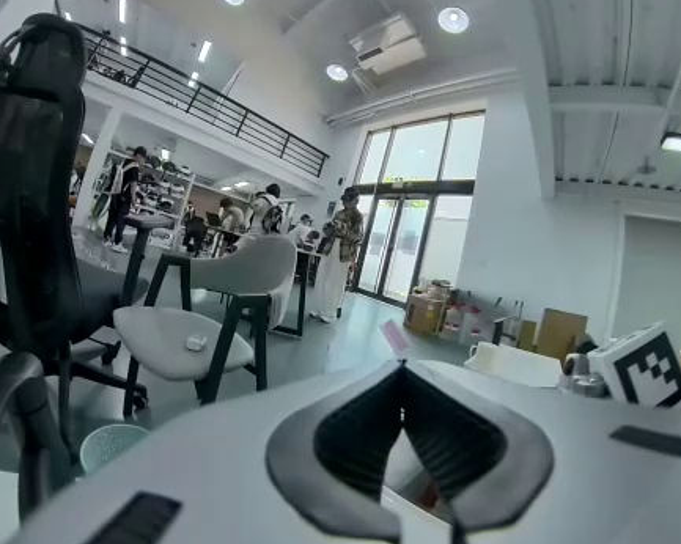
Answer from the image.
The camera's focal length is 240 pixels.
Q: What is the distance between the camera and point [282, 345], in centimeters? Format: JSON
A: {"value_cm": 191.0}
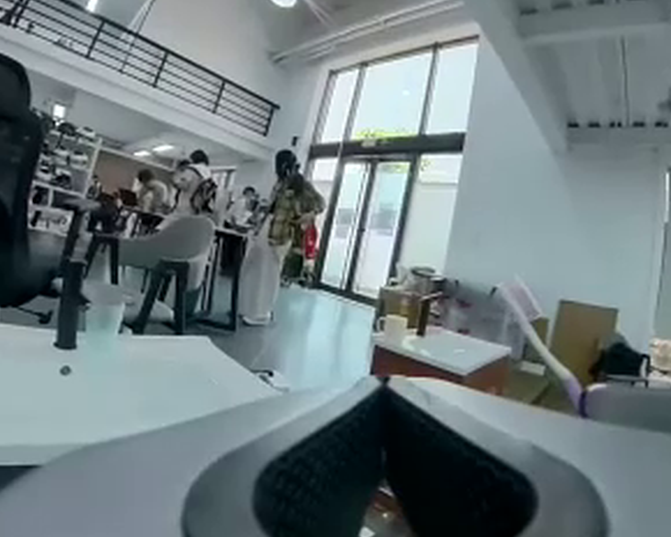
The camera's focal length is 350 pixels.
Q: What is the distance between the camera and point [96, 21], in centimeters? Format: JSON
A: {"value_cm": 426.1}
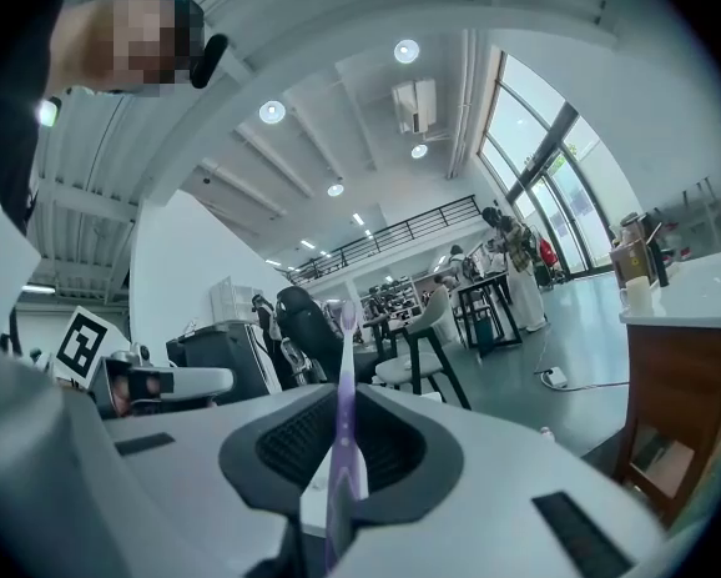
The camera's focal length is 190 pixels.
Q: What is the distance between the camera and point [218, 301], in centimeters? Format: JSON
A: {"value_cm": 236.2}
